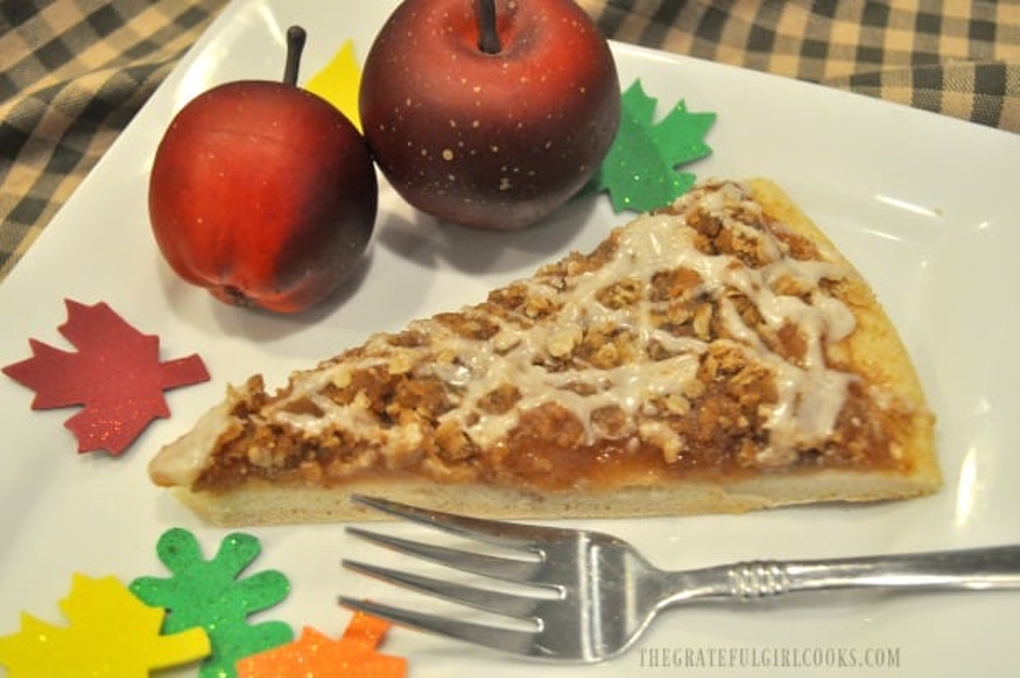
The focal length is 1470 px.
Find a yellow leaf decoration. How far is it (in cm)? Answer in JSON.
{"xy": [341, 83], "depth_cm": 34.7}
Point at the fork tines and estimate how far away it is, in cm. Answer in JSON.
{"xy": [464, 563], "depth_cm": 27.4}
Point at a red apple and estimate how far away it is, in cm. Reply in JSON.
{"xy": [264, 195], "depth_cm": 29.0}
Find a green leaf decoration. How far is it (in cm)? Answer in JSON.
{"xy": [652, 153], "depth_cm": 33.7}
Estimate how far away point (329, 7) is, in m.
0.360
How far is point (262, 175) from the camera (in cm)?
29.1
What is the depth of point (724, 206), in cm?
30.9
